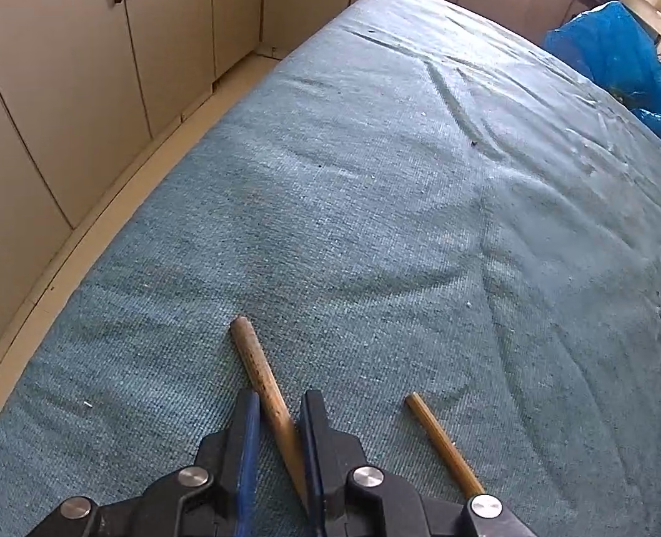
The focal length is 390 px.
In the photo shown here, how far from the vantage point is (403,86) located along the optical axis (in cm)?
24.3

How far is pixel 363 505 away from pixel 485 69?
0.353 m

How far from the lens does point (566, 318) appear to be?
17.1 cm

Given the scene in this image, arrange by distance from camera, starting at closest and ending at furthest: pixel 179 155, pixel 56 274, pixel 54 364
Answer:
pixel 54 364, pixel 56 274, pixel 179 155

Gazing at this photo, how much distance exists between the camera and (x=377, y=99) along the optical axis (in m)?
0.227

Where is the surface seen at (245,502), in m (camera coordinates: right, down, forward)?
(-0.017, 0.048, 0.067)

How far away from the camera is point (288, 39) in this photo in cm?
142.9

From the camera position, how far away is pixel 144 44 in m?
0.816

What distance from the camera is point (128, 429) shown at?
10.7 centimetres

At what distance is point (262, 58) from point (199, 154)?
5.310ft

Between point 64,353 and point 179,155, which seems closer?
point 64,353

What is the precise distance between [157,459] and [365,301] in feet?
0.318

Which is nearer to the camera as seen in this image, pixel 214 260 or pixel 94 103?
pixel 214 260

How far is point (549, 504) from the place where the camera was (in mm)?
122

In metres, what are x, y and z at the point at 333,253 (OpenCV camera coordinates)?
(0.001, -0.006, 0.159)

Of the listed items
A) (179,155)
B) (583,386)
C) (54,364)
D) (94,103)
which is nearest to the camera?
(54,364)

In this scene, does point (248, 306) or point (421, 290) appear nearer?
point (248, 306)

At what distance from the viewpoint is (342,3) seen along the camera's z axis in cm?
122.6

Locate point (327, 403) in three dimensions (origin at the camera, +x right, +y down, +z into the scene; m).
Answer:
(0.000, 0.047, 0.128)

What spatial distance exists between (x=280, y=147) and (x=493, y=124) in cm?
16.0

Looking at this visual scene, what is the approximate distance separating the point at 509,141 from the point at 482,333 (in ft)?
0.508

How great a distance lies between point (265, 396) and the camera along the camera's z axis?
12.0cm
